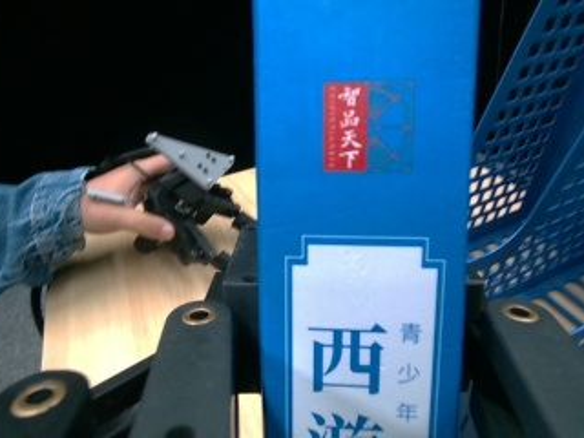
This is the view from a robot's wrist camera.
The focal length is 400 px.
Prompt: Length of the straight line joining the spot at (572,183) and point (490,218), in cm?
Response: 12.8

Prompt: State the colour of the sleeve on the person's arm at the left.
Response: The sleeve is blue.

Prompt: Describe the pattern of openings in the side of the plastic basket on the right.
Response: The basket's side has a grid of small openings.

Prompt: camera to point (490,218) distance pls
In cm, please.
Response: 43.8

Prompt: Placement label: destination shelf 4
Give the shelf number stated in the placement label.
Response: Shelf 4

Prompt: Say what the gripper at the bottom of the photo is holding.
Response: It is holding a blue book or box with Chinese characters on it.

